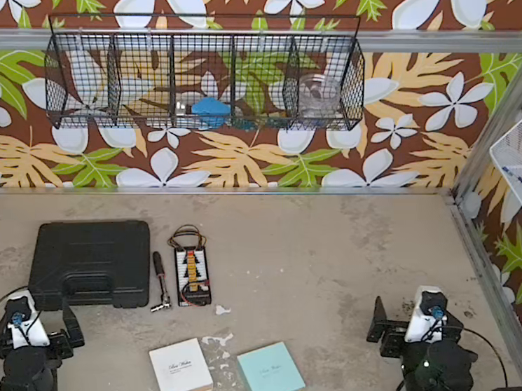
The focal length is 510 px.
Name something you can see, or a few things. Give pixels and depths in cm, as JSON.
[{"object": "black plastic tool case", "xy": [75, 262], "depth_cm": 103.5}, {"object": "blue object in basket", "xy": [213, 111], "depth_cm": 96.5}, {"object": "black wire basket", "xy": [113, 71], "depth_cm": 98.4}]
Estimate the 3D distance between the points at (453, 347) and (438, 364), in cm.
3.9
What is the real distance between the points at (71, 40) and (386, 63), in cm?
60.9
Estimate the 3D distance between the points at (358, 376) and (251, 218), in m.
0.424
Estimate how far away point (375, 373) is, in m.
0.946
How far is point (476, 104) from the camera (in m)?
1.085
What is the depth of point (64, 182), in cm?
126.0
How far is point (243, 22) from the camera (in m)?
0.943
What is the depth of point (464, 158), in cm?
119.9
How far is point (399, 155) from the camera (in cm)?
119.4
